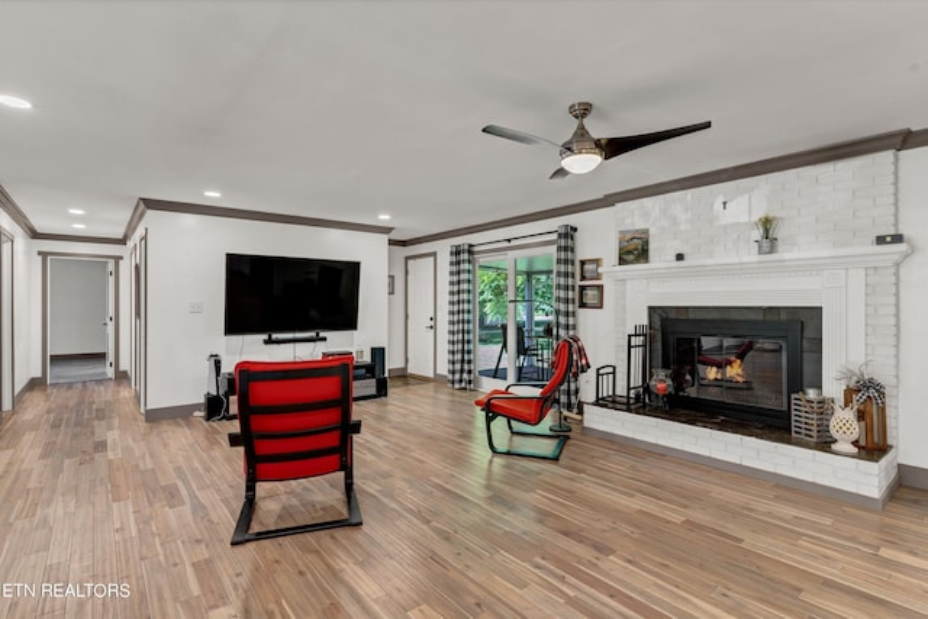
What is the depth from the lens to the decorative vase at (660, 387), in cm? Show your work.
Edges: (662, 368), (662, 409)
Physical span parallel to the image plane ≈ 40.7 cm
Span in pixels = 409 - 368 = 41 px
Focal length ≈ 470 px
Distance = focal length * physical span / span in pixels = 470 * 40.7 / 41 = 466.6 cm
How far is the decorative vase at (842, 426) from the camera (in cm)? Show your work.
Edges: (849, 405), (846, 454)
Physical span parallel to the image plane ≈ 35.2 cm
Span in pixels = sqrt((849 - 846)^2 + (454 - 405)^2) = 49 px
Distance = focal length * physical span / span in pixels = 470 * 35.2 / 49 = 337.6 cm
